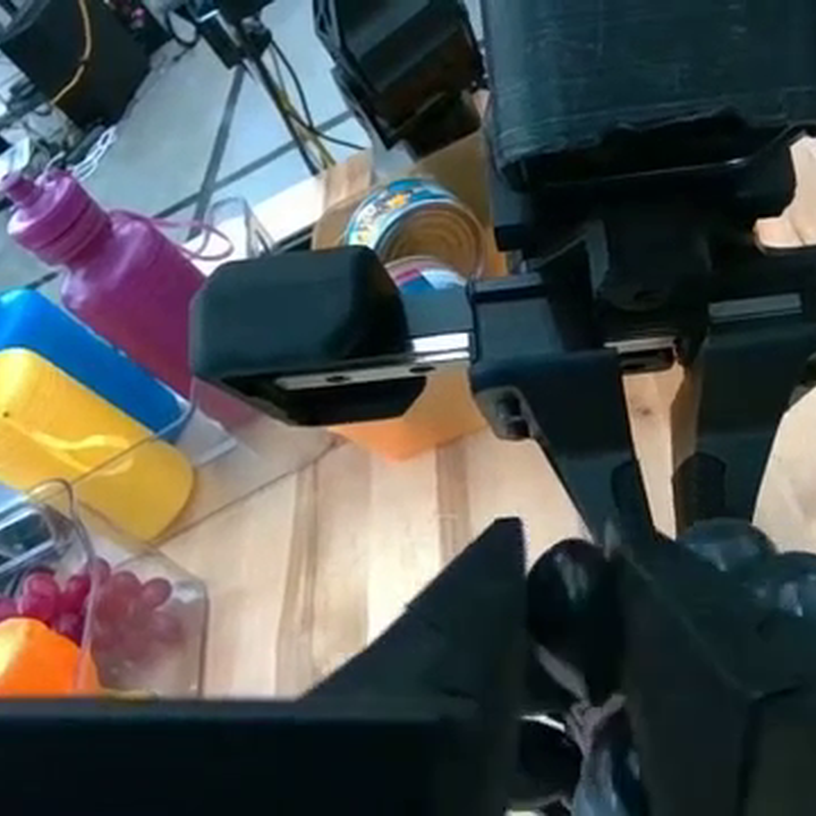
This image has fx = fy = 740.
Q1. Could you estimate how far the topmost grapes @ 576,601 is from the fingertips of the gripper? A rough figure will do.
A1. 1cm

